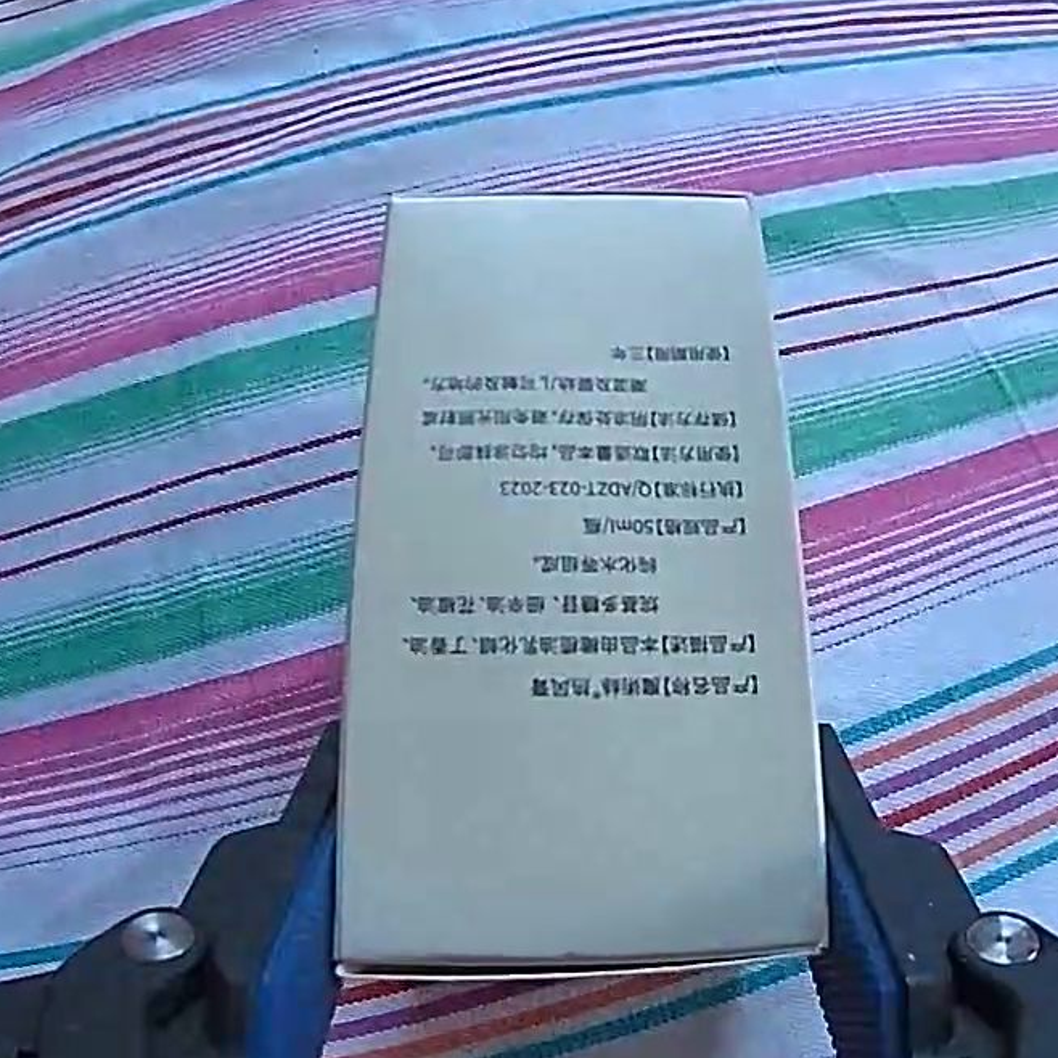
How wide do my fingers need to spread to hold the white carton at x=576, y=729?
Approximately 0.049 m.
